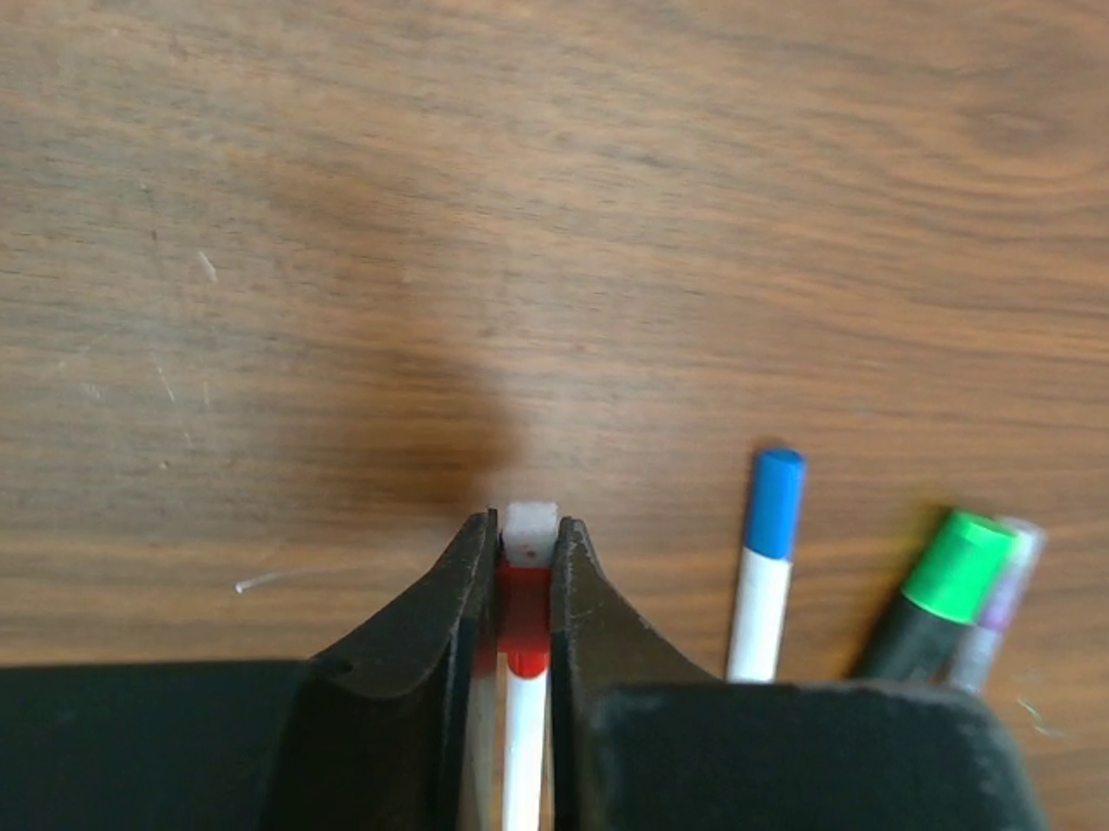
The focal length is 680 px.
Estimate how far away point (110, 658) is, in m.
0.162
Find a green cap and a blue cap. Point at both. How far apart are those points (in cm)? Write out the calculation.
Green cap: pixel (960, 566), depth ≈ 21.0 cm
Blue cap: pixel (780, 466), depth ≈ 18.6 cm
Difference across the image ≈ 7.3 cm
Depth difference = 21.0 - 18.6 = 2.4 cm
Total distance = √(difference across the image² + depth difference²) = √(7.3² + 2.4²) = 7.7 cm
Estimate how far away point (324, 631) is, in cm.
17.5
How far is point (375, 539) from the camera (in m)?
0.170
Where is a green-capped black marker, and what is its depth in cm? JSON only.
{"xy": [919, 632], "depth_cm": 21.6}
